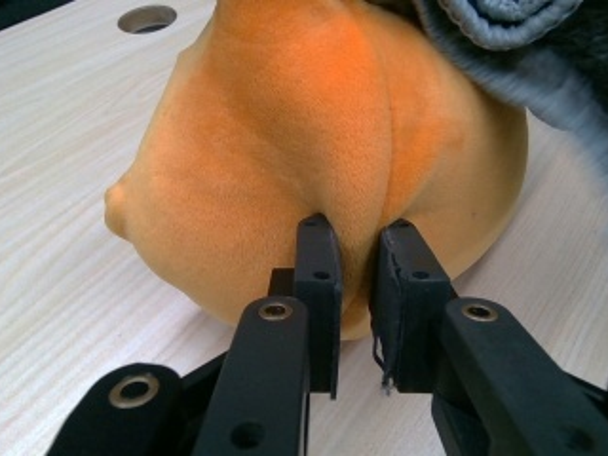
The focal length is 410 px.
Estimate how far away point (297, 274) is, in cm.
7.9
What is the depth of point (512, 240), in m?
0.20
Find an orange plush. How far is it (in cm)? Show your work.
Pixel: (322, 118)
Opposite edges: (217, 315), (419, 32)
Apparent size = sqrt((419 - 217)^2 + (315 - 32)^2) = 348 px
Real size ≈ 10.0 cm
Distance = focal length * real size / apparent size = 410 * 10.0 / 348 = 11.8 cm
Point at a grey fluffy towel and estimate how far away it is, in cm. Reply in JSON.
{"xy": [607, 63], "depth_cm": 11.6}
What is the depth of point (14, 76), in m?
0.30
